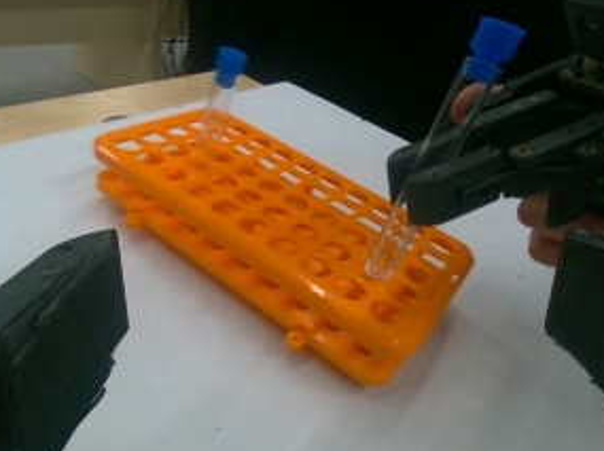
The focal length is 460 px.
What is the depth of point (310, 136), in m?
0.507
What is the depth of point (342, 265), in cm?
26.0
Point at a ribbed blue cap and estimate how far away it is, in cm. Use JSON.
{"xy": [499, 34], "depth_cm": 16.7}
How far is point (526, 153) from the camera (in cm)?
18.0
